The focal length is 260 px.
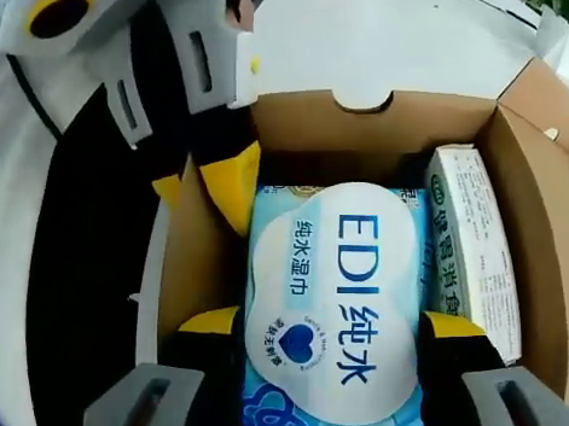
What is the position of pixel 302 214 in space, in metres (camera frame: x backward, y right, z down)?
(-0.115, 0.008, 0.001)

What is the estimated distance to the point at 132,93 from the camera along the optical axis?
0.10 m

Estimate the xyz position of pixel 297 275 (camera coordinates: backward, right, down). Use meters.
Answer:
(-0.104, 0.005, 0.026)

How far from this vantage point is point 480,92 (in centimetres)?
21.4

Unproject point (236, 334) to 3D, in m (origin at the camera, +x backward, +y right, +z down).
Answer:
(-0.089, -0.020, 0.047)

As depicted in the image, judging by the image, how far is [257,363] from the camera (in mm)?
92

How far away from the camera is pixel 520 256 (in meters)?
0.08

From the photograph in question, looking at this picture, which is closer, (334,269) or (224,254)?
(334,269)

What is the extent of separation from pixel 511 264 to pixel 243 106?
139 millimetres

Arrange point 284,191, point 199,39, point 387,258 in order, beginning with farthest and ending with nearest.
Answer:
point 284,191 > point 387,258 > point 199,39

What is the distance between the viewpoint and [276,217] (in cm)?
11.7

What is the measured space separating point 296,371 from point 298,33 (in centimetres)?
38.6

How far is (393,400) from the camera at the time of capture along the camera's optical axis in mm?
75

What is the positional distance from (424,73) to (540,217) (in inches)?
9.69

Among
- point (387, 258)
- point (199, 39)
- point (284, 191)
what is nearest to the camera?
point (199, 39)

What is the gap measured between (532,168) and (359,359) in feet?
0.37

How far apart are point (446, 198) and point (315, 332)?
8.8 centimetres

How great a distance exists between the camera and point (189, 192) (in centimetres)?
10.4

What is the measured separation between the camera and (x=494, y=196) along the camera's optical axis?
96mm

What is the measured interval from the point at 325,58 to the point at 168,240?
0.28 meters

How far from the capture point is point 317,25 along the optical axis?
0.31m

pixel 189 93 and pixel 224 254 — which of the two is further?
pixel 224 254

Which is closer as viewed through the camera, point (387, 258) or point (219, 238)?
point (387, 258)
